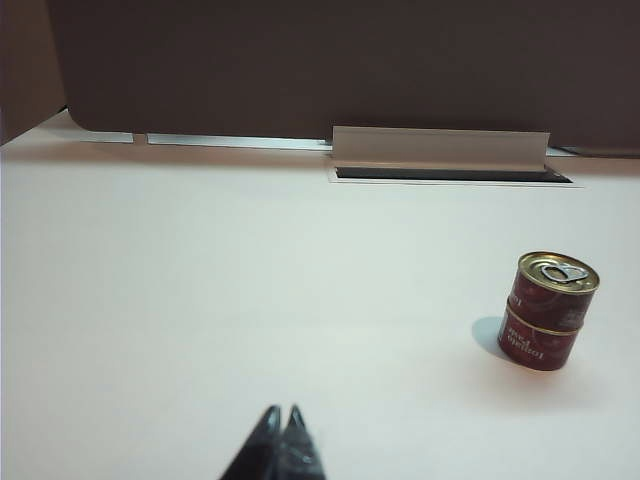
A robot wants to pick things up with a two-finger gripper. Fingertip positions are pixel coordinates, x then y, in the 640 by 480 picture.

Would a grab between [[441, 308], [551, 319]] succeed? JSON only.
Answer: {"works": false, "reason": "finger_hits_object"}

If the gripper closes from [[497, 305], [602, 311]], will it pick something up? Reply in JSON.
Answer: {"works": true}

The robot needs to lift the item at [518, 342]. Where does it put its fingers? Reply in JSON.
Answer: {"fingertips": [[495, 287], [603, 322]]}

